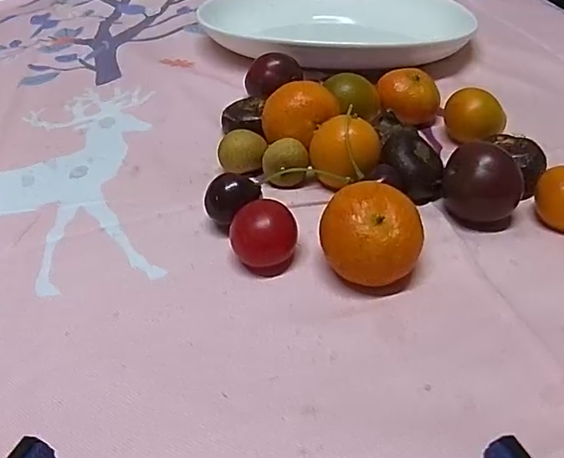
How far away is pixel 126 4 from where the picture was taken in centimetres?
60.4

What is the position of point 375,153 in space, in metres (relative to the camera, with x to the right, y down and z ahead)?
(0.047, -0.039, 0.260)

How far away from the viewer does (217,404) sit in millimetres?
173

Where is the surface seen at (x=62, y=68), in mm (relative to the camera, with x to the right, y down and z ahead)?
(-209, -162, 452)

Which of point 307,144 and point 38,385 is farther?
point 307,144

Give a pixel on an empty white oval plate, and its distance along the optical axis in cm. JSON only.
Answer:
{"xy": [338, 22], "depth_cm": 49.7}

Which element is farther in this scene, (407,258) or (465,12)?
(465,12)

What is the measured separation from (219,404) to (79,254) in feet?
0.380

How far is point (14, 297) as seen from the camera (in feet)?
0.719

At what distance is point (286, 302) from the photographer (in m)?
0.212

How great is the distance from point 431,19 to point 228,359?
42.9 cm

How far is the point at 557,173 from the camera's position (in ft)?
0.771

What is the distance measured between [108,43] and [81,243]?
1.068 ft

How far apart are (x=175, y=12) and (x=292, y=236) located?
448mm

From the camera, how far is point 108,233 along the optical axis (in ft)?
0.832

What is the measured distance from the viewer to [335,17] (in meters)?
0.508

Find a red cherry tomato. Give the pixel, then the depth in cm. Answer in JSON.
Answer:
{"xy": [264, 235], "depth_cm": 21.8}

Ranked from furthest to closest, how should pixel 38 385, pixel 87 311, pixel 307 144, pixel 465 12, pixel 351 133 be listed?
1. pixel 465 12
2. pixel 307 144
3. pixel 351 133
4. pixel 87 311
5. pixel 38 385

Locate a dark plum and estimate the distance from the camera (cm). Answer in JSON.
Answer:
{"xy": [478, 185], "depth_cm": 23.1}

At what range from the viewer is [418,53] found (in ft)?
1.192

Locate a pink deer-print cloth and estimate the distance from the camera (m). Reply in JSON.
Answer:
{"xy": [192, 385], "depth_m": 0.180}
